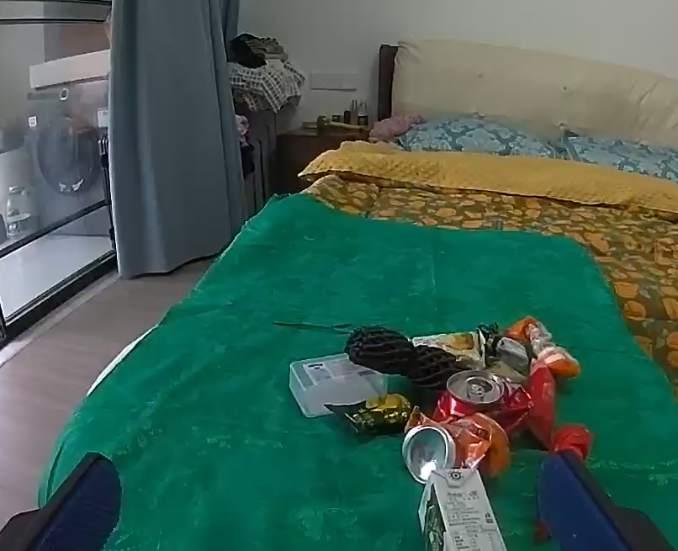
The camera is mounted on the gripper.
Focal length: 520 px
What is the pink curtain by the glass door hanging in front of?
The curtain by the glass door is actually grey-blue, not pink, and it hangs in front of part of the wall side of the room.
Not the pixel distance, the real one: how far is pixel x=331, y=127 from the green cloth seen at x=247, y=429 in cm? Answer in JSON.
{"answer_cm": 246.3}
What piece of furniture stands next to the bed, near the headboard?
A dark brown nightstand with small bottles on top stands next to the bed.
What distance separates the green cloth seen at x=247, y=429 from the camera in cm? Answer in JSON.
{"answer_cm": 47.2}
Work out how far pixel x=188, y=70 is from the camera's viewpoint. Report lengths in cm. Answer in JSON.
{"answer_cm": 195.8}
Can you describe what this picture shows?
It shows a bedroom where a pile of cans, wrappers, a clear plastic box and other packaging lies on a green blanket spread over a bed, with two gripper fingers visible at the bottom edge.
